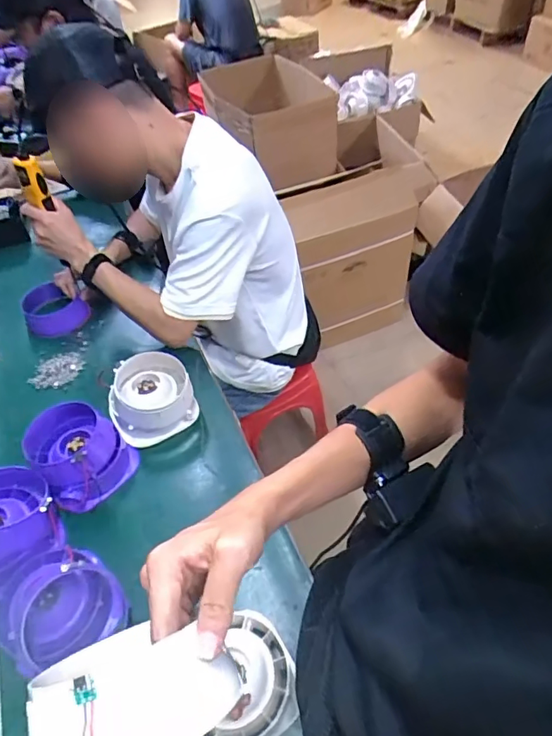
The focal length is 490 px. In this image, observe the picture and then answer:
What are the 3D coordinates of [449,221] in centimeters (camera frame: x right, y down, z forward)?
(68.9, -58.3, 195.5)

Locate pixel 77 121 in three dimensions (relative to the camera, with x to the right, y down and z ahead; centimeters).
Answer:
(-32.8, -40.6, 81.2)

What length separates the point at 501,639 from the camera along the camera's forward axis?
0.860 feet

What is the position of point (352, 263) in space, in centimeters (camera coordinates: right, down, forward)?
(25.8, -35.1, 164.7)

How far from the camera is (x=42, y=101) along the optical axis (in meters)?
0.769

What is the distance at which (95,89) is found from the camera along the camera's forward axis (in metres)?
0.757

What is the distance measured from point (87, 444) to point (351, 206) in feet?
3.732

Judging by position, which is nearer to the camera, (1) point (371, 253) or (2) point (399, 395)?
(2) point (399, 395)

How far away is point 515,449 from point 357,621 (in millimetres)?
196

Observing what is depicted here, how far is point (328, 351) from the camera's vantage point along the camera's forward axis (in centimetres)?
188.7

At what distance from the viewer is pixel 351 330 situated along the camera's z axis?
188.2 cm

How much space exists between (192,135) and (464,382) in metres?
0.664

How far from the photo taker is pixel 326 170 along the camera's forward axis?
2004 mm

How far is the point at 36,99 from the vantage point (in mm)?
777

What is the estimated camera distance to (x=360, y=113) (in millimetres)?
2300

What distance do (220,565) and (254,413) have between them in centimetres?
92.6

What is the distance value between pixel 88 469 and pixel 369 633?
495 millimetres

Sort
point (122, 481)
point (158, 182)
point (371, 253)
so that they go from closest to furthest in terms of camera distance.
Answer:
1. point (122, 481)
2. point (158, 182)
3. point (371, 253)

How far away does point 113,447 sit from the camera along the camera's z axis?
0.747 metres

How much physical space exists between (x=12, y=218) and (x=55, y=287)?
33.7 cm

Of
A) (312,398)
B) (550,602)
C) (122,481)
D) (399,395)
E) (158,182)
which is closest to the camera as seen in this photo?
(550,602)

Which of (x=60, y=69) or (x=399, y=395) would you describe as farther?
(x=60, y=69)

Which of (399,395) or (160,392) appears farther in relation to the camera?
(160,392)
